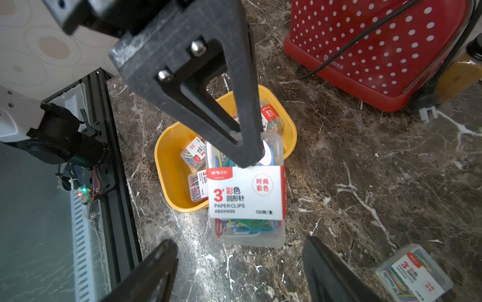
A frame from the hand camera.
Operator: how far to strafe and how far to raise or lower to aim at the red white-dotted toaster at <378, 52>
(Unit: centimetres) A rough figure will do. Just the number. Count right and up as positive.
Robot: 21, 10
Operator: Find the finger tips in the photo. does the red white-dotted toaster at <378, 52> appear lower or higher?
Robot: higher
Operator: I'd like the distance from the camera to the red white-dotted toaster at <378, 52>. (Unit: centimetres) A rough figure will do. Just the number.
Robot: 26
